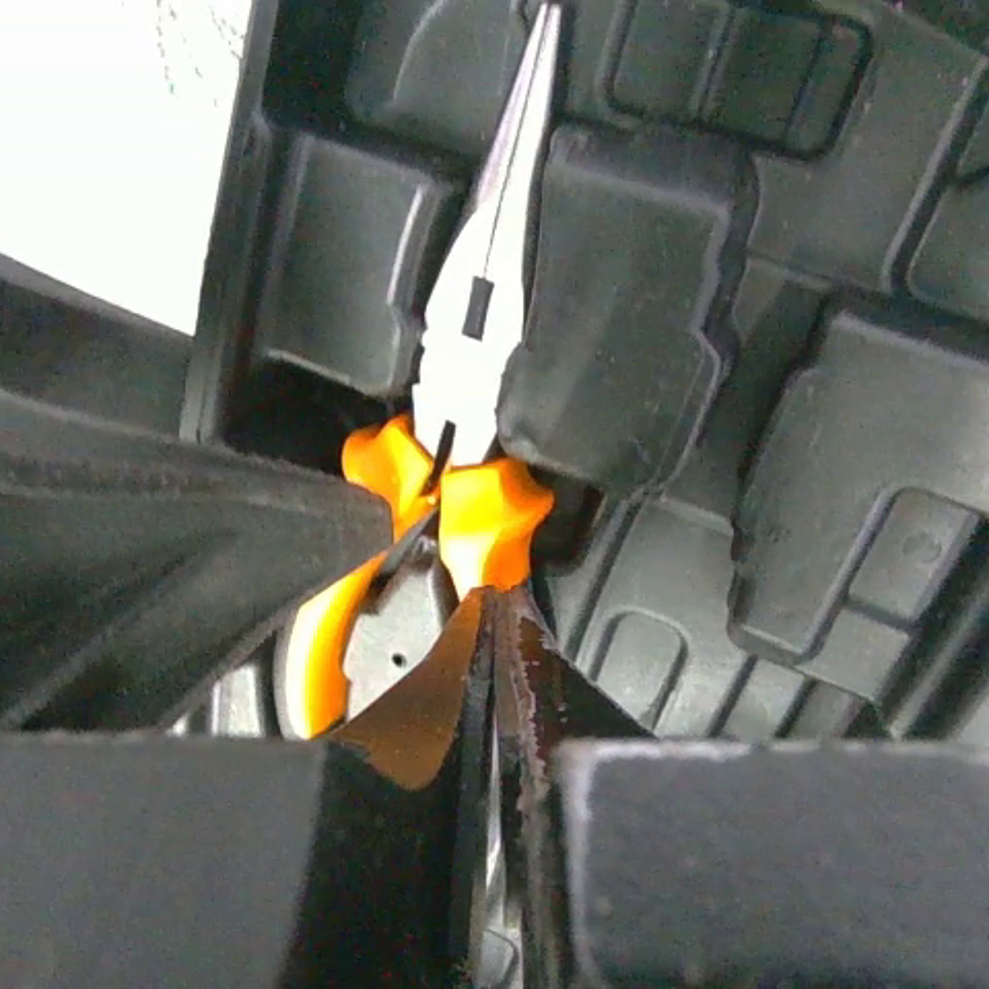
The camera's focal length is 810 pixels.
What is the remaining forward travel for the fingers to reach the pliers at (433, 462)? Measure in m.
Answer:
0.018 m
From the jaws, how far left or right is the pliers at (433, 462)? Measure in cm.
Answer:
left by 1.2 cm
